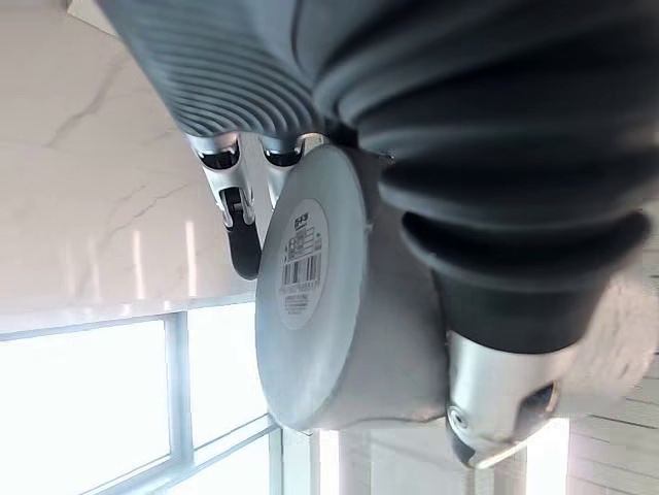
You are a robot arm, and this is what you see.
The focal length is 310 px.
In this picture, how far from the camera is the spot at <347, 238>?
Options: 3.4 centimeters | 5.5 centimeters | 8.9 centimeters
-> 8.9 centimeters
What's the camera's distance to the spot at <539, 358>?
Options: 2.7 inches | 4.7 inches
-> 2.7 inches
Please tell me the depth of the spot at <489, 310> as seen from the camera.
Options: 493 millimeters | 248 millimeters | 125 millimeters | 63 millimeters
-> 63 millimeters
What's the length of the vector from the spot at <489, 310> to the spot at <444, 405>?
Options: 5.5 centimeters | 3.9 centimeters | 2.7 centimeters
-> 3.9 centimeters
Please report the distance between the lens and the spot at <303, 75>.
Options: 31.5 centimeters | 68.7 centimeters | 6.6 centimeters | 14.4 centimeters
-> 6.6 centimeters
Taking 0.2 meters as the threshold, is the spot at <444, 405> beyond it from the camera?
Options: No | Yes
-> No
